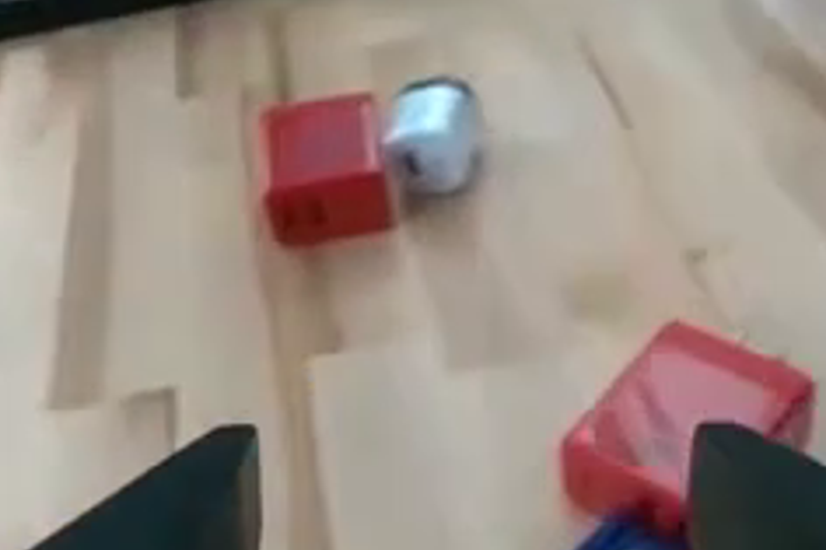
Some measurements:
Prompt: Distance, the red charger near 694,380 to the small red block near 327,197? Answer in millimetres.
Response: Approx. 157 millimetres

